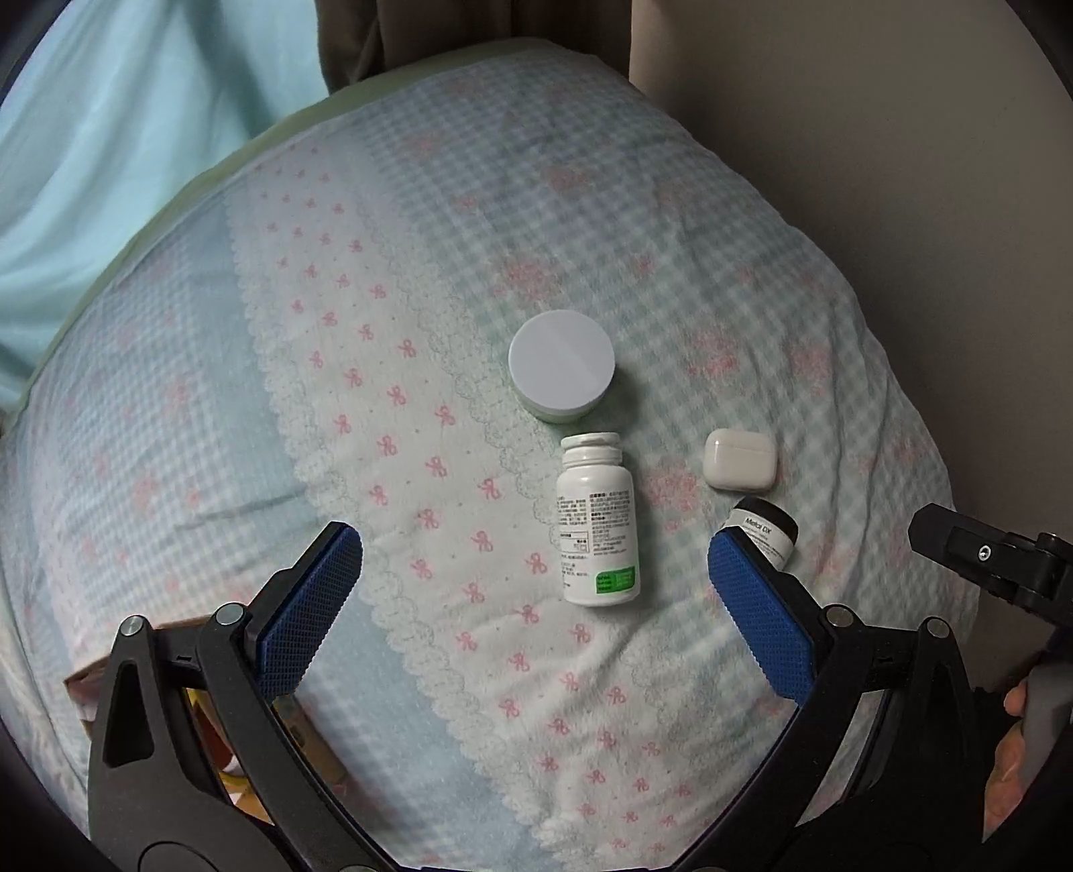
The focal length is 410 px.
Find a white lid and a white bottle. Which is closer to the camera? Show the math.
White lid: pixel (560, 358), depth: about 26.2 cm
White bottle: pixel (597, 519), depth: about 23.4 cm
Depths: 23.4 < 26.2
Answer: white bottle
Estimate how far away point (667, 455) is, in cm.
28.7
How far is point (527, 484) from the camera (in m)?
0.28
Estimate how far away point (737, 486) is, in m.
0.27
